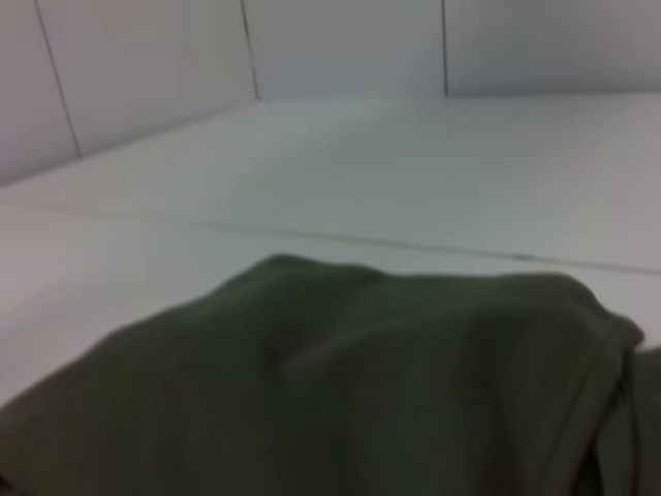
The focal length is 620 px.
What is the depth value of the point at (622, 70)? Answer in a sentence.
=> Its depth is about 92.0 centimeters.
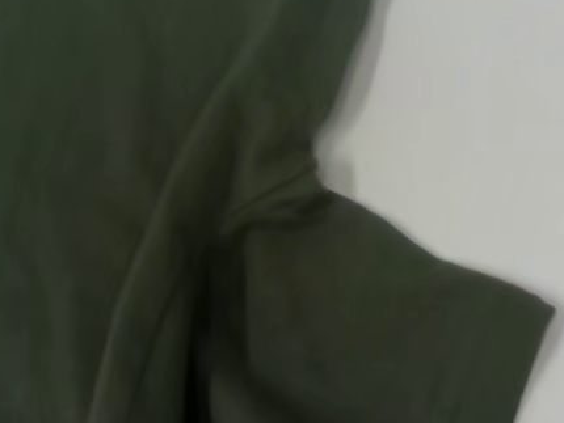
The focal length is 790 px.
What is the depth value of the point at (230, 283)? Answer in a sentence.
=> Its depth is about 25.2 centimeters.
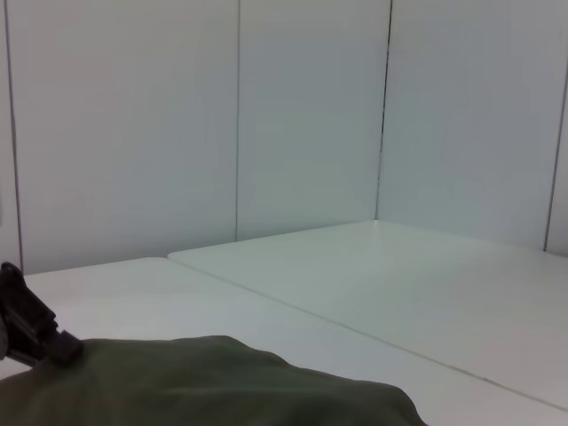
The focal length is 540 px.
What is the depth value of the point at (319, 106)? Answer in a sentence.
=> Its depth is about 114.0 centimeters.
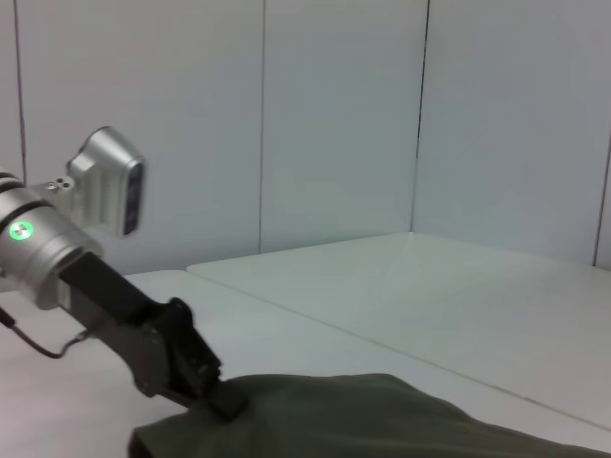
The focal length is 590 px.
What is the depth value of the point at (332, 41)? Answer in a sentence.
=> Its depth is about 110.4 centimeters.
